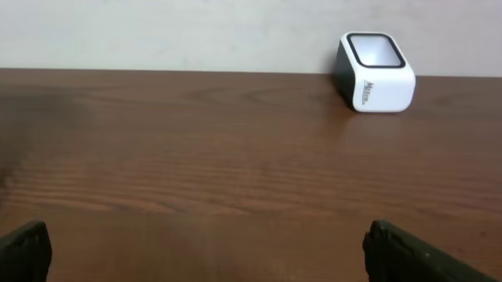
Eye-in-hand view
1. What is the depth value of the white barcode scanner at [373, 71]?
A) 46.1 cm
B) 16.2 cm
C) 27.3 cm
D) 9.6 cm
A
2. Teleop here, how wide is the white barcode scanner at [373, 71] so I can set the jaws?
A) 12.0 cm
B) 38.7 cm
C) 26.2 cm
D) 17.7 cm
A
